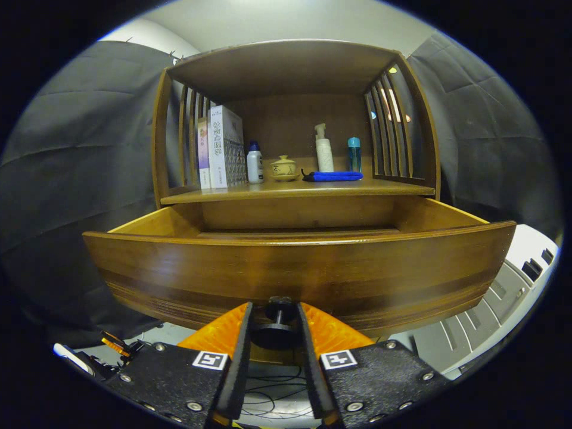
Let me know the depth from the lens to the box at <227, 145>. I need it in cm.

approx. 45.6 cm

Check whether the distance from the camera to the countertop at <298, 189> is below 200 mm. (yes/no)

no

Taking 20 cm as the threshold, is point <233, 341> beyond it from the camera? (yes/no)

no

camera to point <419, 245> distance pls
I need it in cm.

approx. 11.5 cm

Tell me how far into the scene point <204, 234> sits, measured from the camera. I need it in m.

approx. 0.455 m

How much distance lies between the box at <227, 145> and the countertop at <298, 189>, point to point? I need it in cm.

approx. 27.3 cm

